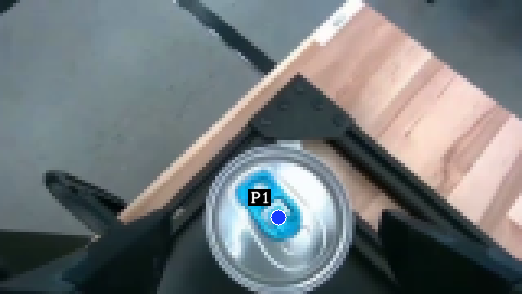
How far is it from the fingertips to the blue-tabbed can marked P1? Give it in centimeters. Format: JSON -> {"estimate_cm": 0.5}
